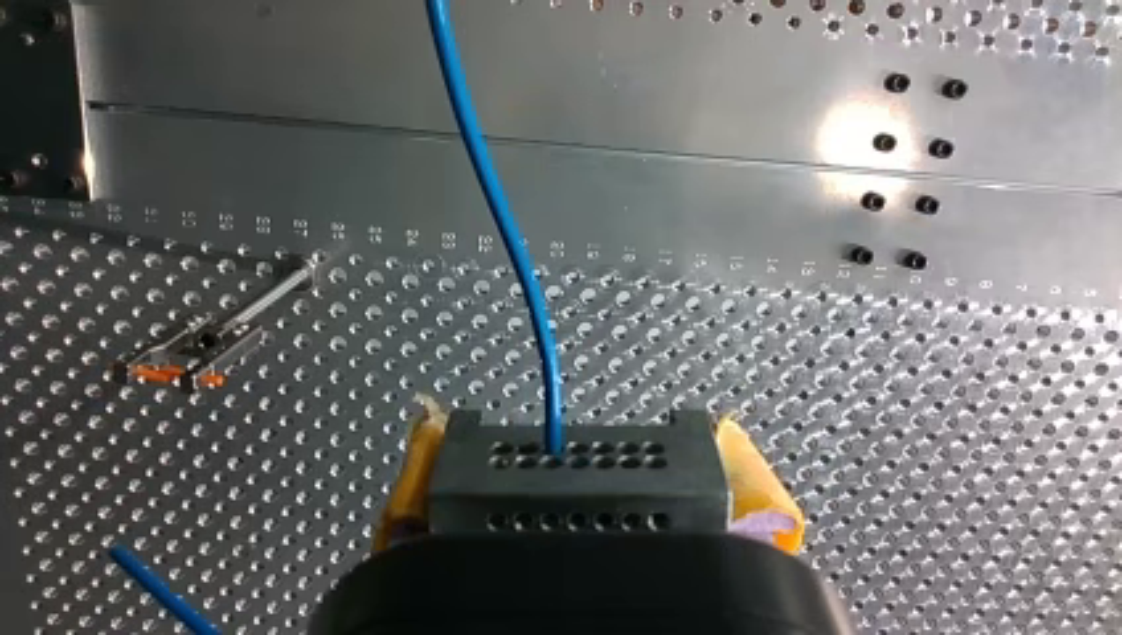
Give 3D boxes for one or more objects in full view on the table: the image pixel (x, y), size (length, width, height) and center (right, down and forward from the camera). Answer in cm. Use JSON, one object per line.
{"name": "metal clamp", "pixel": [202, 353], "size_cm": [3.8, 1.7, 16.0], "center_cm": [-14.5, -0.2, 36.5]}

